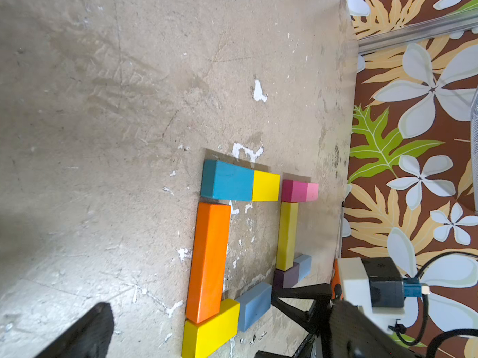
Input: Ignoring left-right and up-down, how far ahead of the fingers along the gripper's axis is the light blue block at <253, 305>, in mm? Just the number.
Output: 106
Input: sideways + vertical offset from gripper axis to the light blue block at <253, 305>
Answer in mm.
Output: right 29, then down 134
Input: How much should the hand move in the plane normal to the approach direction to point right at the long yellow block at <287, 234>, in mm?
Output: right 85, then down 110
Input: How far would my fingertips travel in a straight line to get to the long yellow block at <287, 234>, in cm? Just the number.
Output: 23.6
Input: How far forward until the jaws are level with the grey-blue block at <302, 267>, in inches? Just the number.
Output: 8.4
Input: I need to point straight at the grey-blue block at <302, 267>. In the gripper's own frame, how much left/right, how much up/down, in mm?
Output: right 124, then down 189
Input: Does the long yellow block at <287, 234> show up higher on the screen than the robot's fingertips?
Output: yes
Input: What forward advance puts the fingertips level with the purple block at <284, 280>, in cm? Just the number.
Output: 16.4
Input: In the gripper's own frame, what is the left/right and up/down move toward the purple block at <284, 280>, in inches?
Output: right 3.1, then down 6.4
